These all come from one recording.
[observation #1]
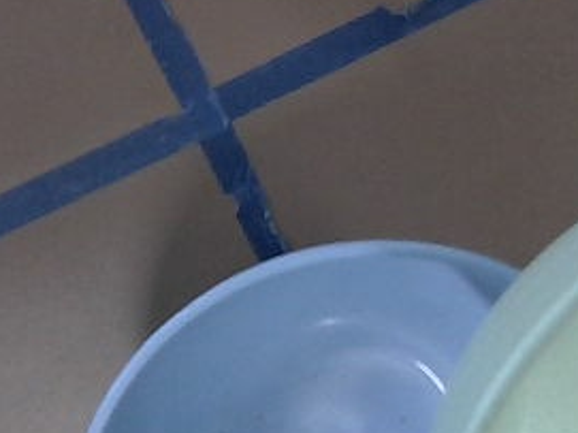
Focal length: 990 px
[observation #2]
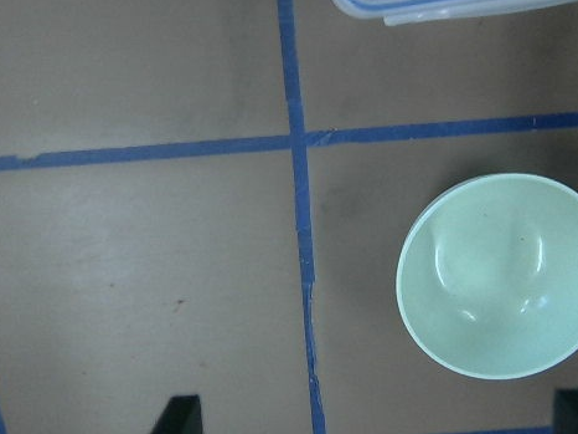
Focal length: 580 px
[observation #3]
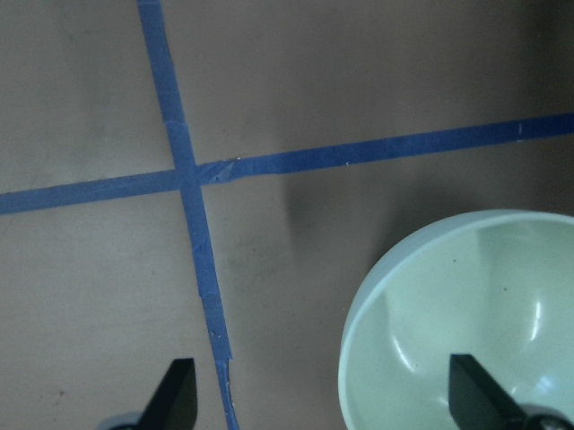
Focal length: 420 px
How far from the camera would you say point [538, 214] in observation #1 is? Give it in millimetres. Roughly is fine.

262

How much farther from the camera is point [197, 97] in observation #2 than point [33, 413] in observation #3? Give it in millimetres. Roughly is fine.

149

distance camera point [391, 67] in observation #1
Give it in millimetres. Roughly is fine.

255

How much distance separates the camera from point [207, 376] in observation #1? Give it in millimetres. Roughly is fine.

242

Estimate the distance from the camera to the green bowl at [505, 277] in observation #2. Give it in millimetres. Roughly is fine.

397

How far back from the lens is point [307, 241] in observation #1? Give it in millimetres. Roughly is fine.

262

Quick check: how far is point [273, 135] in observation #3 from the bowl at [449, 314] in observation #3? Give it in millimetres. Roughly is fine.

128

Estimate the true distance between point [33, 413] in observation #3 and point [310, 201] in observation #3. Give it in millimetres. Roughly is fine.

197

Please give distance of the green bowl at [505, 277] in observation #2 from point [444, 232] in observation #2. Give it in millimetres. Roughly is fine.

55

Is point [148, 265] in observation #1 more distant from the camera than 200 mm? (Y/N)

Y

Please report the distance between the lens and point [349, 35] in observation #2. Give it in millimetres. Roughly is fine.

364

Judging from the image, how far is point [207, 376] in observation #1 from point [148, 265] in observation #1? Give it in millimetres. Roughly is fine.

37

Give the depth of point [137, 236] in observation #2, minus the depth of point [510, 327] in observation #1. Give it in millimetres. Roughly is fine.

257

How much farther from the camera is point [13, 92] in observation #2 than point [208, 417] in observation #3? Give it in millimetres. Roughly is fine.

154

